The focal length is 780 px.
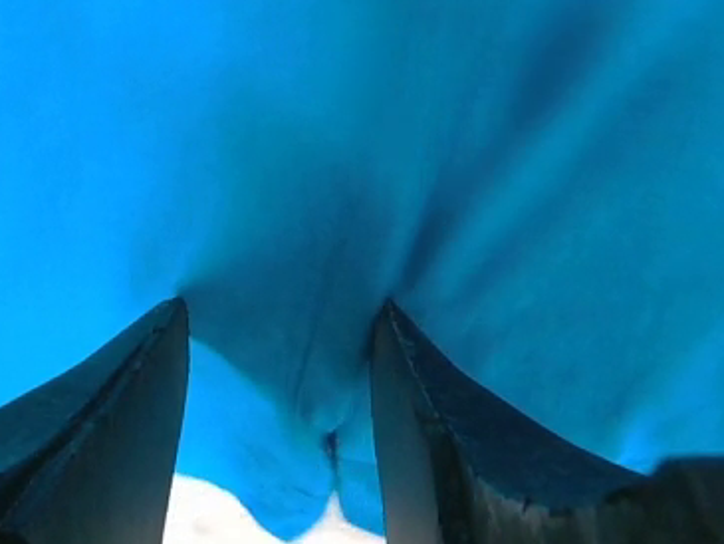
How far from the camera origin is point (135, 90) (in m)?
0.13

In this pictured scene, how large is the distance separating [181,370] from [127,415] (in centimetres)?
4.0

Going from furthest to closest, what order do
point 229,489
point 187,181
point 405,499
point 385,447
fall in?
point 229,489 > point 187,181 > point 385,447 > point 405,499

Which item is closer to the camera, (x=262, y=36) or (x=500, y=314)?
(x=262, y=36)

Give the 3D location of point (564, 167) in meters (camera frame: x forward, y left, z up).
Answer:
(0.132, -0.034, 0.018)

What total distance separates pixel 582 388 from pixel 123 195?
0.10 metres

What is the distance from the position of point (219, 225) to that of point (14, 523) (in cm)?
8.7

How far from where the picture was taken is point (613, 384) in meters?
0.16

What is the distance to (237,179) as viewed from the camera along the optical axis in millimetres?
138

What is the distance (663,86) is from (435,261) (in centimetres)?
4.8

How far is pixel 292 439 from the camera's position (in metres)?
0.17

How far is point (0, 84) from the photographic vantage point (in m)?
0.13

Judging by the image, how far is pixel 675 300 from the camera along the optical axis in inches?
5.74

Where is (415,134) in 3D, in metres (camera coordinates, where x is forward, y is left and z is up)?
(0.131, -0.009, 0.023)

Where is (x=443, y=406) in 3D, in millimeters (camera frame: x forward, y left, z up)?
(94, -9, -16)

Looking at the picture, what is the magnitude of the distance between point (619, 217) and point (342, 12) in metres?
0.06

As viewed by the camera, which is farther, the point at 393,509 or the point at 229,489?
the point at 229,489

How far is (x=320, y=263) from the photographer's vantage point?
14.7 cm

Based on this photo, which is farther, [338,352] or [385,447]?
[338,352]

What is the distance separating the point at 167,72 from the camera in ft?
0.42

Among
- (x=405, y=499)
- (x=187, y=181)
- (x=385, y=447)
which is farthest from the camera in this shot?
(x=187, y=181)

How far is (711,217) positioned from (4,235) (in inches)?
5.16

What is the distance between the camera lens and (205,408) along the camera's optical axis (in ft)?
0.58
